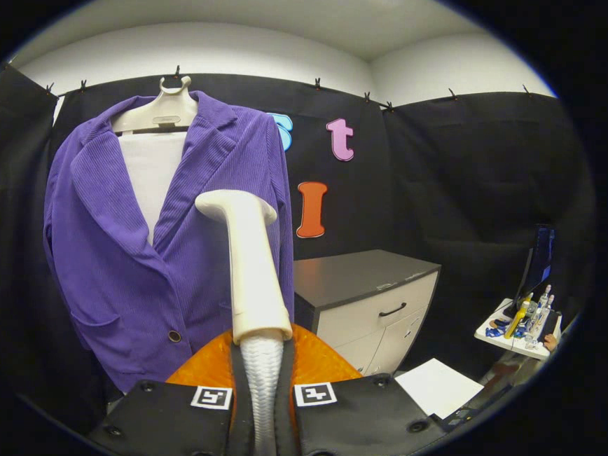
Between pixel (356, 349) and the purple corduroy jacket @ (119, 253), the distance is 63 cm.
Between the grey-topped cabinet @ (370, 300) and pixel (153, 75), the distance is 155 cm.
Between pixel (240, 74) and pixel (281, 104), the distance is 34 cm.
Between pixel (244, 330) and pixel (132, 150), the distance is 38 cm.
Looking through the camera, the purple corduroy jacket @ (119, 253) is about 26 cm away.
Pixel (240, 74) is more remote from the camera than the grey-topped cabinet @ (370, 300) by 48 cm.
When pixel (356, 349) and pixel (244, 330) are compared by camera distance, the farther is pixel (356, 349).
Pixel (153, 75) has a depth from the camera of 78 cm.
